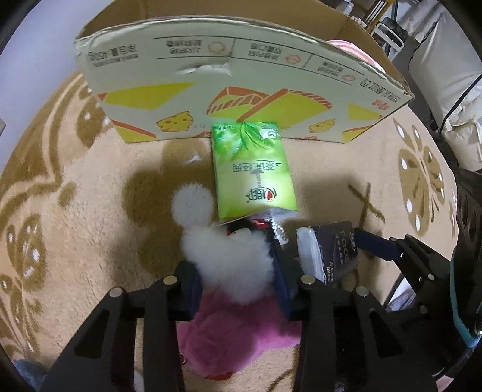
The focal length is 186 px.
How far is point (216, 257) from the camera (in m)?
0.096
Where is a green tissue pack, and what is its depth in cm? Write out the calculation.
Position in the image: (253, 175)
Edge pixels: (214, 173), (287, 163)
Size in the image = sqrt((287 - 214)^2 + (173 - 163)^2) = 74 px
Actual size: about 5.1 cm
Distance from the camera = focal length * actual size / size in the image = 186 * 5.1 / 74 = 12.8 cm
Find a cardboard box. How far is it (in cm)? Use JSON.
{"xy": [241, 75], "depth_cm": 8.6}
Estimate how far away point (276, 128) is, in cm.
13.7
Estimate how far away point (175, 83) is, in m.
0.084
